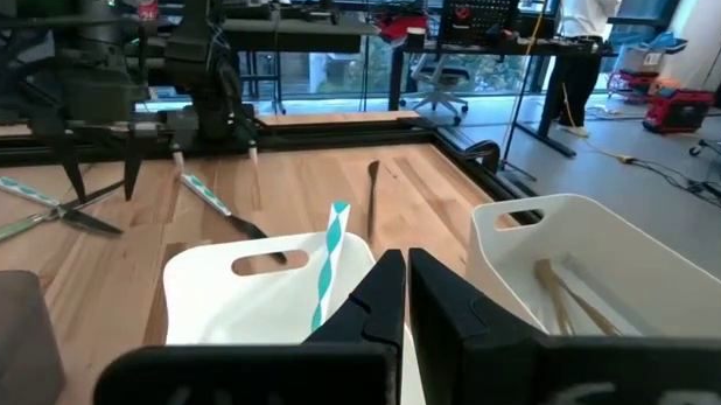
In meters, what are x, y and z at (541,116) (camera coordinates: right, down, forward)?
(1.542, -0.734, 3.158)

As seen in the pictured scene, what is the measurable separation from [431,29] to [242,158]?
205.1cm

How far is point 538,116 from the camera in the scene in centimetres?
340.0

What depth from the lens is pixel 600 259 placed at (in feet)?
1.16

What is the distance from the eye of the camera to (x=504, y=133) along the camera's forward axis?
3207 mm

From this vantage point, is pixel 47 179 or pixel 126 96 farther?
pixel 47 179

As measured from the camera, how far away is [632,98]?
4108 mm

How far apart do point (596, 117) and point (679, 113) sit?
65.5cm

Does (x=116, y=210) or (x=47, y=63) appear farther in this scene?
(x=116, y=210)

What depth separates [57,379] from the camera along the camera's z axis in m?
0.26

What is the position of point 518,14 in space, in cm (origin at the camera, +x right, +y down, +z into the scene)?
(94.1, -111.8, 220.4)

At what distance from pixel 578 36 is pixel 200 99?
2880 mm

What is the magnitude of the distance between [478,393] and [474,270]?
290 millimetres

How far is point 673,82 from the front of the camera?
4024mm

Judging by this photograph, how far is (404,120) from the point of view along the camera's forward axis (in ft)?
2.41

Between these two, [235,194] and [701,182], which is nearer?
[235,194]

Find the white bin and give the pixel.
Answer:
(252, 270)

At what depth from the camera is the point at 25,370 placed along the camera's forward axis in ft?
0.76
